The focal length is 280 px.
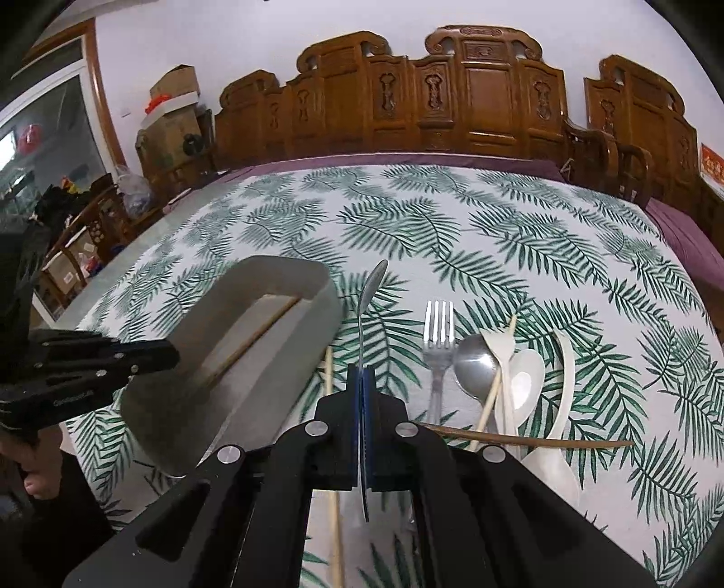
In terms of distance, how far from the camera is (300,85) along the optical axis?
3.766 feet

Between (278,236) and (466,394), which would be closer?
(466,394)

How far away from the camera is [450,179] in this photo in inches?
19.39

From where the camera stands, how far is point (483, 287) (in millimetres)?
264

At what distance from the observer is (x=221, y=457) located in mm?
62

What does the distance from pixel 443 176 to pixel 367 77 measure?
38.45 inches

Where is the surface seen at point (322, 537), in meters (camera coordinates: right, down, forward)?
(-0.023, 0.144, 0.128)

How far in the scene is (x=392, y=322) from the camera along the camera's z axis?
25.1cm

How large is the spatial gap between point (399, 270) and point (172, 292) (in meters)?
0.34

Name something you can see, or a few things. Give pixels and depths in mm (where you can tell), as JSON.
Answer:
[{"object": "pale chopstick", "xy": [496, 380], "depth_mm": 175}, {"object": "dark chopstick", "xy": [534, 440], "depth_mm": 137}, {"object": "tablecloth", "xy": [498, 235], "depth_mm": 327}, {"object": "fork", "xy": [438, 337], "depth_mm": 228}, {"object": "steel spoon", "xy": [368, 299]}]

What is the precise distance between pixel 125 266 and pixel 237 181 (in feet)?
1.54

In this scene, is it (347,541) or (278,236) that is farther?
(278,236)

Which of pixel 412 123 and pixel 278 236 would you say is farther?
pixel 412 123

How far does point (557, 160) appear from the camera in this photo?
83.4cm

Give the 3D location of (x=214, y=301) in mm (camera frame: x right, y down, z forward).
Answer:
(-146, -4, 253)

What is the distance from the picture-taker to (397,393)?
7.81 inches

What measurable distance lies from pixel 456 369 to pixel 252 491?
0.547ft

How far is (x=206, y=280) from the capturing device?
36.7 centimetres
